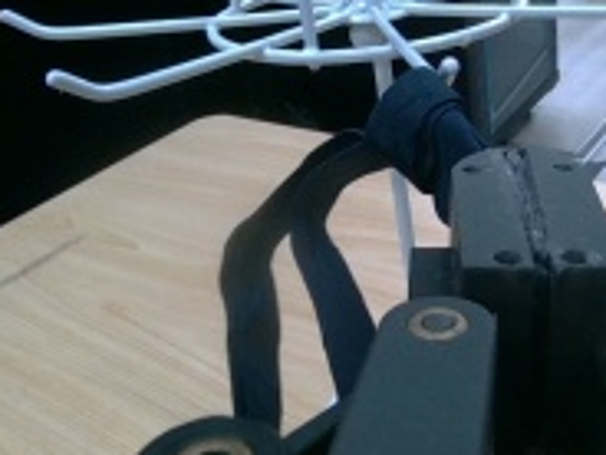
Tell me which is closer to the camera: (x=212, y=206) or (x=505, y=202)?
(x=505, y=202)

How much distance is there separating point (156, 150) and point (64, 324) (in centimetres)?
23.3

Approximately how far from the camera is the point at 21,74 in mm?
1267

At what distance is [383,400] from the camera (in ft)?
0.202

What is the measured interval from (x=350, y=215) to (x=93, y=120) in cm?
98.5

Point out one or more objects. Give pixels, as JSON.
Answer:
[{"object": "dark band", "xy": [304, 258]}]

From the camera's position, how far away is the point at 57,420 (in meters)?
0.402

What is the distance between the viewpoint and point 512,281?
79 millimetres

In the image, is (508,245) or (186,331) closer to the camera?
(508,245)

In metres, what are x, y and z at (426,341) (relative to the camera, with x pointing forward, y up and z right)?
(0.068, -0.011, 0.012)

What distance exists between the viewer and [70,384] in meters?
0.423

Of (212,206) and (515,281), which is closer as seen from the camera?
(515,281)

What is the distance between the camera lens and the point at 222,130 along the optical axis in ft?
2.230

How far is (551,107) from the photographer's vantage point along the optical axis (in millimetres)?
2057

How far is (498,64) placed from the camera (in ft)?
5.560

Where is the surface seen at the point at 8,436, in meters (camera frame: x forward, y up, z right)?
(0.400, -0.102, -0.141)

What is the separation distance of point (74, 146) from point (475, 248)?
4.478ft

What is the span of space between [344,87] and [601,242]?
4.991 feet
